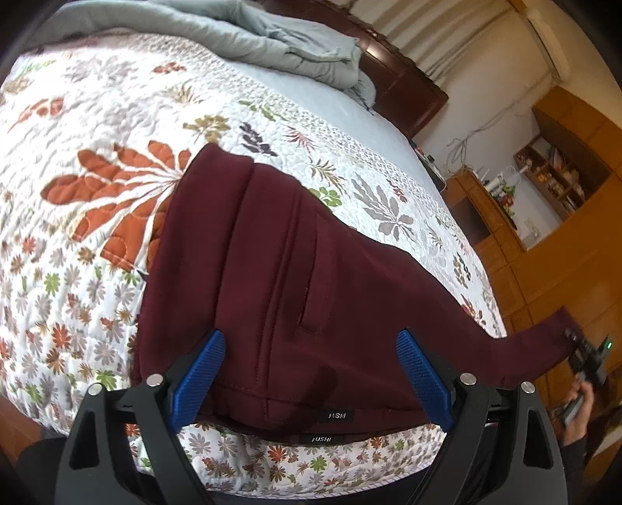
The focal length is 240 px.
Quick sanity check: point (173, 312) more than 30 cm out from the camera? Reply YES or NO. NO
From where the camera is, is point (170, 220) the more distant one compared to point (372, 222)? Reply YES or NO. NO
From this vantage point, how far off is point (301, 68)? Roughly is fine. That's 75 cm.
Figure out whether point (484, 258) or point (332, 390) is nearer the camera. Looks like point (332, 390).
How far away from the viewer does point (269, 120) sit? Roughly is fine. 39 cm, roughly.
